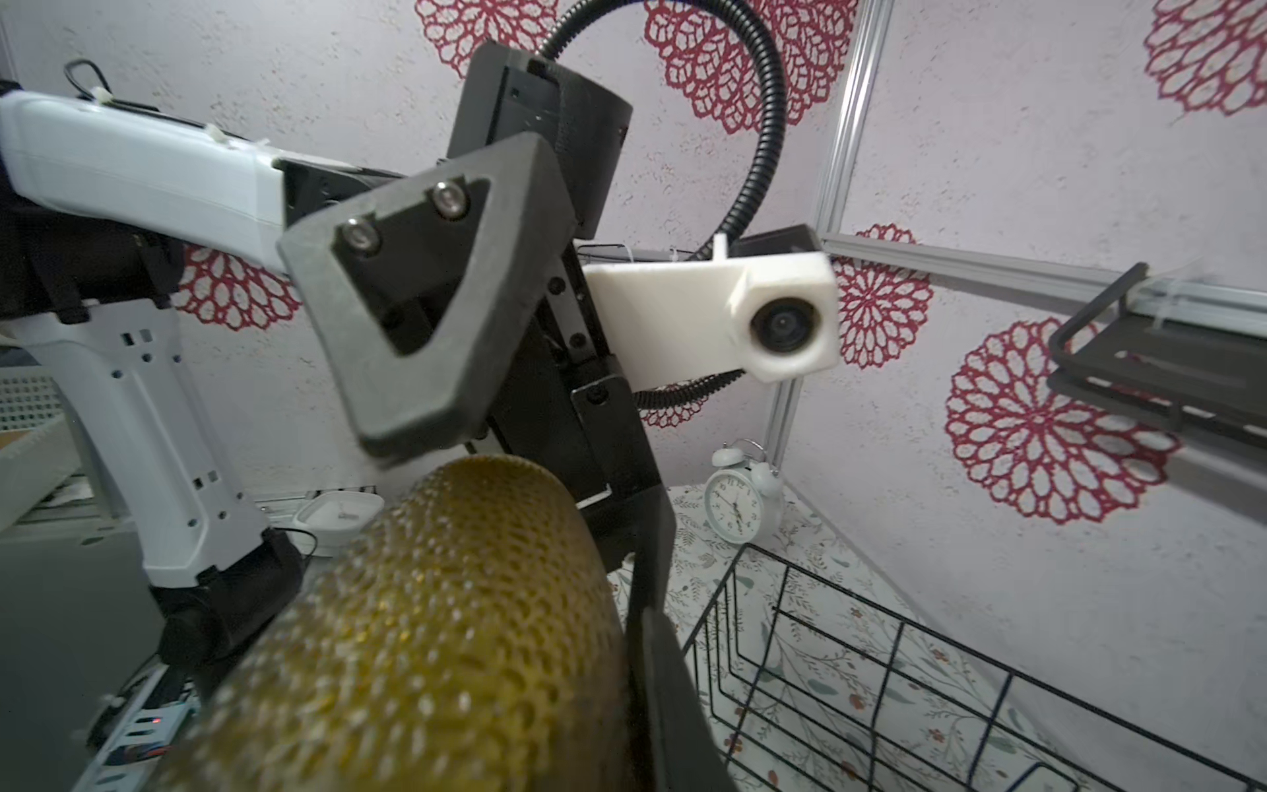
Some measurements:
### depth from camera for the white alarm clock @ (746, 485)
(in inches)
25.1 inches

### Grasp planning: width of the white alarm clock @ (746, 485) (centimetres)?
11.9 centimetres

